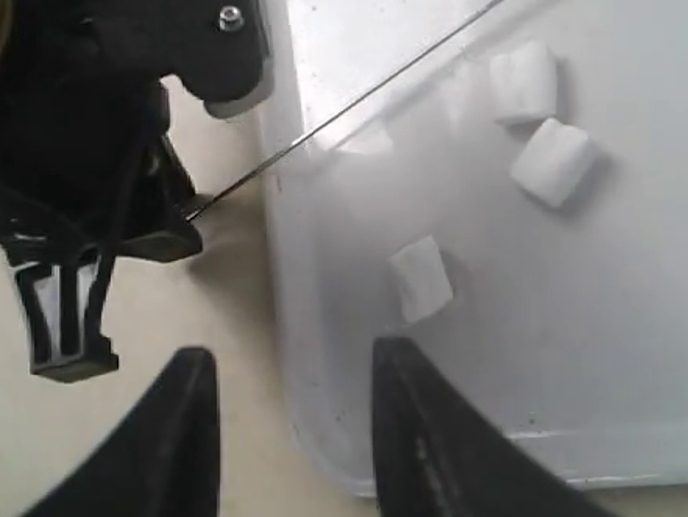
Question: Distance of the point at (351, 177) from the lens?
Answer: 31.6 centimetres or so.

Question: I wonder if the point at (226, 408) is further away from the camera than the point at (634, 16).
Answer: Yes

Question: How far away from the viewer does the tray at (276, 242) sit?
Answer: The camera is 31.7 centimetres from the tray at (276, 242).

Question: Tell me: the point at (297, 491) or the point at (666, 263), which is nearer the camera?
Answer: That would be the point at (666, 263).

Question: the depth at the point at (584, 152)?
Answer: I'd say 28.3 centimetres.

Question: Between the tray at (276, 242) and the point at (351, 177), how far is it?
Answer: Looks like 4.1 centimetres.

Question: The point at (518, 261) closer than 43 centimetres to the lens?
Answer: Yes

